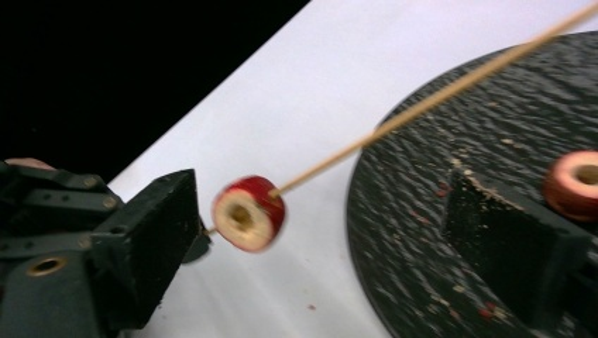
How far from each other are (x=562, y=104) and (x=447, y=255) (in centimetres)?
10.7

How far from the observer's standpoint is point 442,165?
185 millimetres

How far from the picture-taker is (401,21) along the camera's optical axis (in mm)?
324

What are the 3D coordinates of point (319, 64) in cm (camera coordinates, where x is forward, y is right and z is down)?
(35.6, 2.5, -12.4)

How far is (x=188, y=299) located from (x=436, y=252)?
185 millimetres

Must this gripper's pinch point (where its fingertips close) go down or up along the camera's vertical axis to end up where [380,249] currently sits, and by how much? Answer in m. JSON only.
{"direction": "down", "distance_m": 0.035}

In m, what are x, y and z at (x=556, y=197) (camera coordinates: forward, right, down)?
(0.134, 0.114, 0.012)

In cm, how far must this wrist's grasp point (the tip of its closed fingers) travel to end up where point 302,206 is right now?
12.7

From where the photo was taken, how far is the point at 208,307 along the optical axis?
0.732 ft

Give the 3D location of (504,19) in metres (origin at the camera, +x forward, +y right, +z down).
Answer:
(0.250, 0.170, -0.125)

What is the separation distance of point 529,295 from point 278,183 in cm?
21.2

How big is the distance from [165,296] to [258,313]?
0.099m

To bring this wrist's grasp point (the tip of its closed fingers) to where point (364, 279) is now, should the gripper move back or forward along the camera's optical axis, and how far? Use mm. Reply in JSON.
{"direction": "forward", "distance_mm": 43}

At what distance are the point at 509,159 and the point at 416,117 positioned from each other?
0.061 meters

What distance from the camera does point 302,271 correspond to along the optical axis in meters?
0.203

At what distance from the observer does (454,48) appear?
25.8 centimetres

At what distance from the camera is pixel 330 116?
287mm

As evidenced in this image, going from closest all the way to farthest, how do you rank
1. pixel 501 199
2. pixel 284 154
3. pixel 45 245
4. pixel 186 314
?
pixel 501 199
pixel 45 245
pixel 186 314
pixel 284 154

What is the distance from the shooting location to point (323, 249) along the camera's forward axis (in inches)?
8.04

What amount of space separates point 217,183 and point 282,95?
127 millimetres

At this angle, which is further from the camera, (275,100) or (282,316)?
(275,100)

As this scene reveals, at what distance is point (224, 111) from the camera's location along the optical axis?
40.5 centimetres

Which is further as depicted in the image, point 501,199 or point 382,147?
point 382,147

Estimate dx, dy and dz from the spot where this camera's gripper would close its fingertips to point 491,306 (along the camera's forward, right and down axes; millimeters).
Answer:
(20, 75, 51)

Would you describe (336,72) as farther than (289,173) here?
Yes

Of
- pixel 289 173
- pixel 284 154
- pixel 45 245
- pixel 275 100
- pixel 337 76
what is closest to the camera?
pixel 45 245

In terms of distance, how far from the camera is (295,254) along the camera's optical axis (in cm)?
21.4
